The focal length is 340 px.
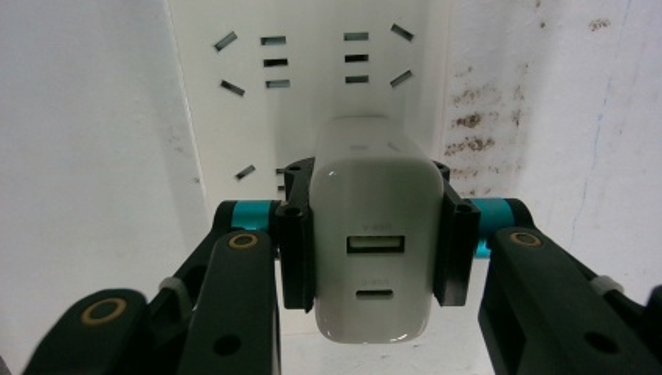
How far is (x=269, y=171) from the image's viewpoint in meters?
0.12

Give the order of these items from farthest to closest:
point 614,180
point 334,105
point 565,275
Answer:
1. point 614,180
2. point 334,105
3. point 565,275

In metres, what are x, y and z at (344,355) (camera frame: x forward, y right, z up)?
(0.192, 0.008, -0.096)

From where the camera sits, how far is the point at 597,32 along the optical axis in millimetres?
134

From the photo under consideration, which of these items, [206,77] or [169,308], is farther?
[206,77]

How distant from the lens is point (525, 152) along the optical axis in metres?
0.15

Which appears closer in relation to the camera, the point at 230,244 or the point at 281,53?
the point at 230,244

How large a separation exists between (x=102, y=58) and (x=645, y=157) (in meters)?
0.24

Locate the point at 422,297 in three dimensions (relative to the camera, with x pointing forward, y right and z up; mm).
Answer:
(88, 24, -29)

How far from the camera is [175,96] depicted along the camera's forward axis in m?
0.13

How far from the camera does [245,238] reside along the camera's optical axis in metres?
0.08

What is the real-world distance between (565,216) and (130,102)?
0.20 metres

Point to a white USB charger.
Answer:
(373, 235)

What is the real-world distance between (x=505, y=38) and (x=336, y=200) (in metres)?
0.11

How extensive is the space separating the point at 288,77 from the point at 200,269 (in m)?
0.06

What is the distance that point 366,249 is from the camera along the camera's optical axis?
0.08 meters

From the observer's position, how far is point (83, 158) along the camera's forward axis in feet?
0.46

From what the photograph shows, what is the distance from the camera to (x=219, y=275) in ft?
0.21
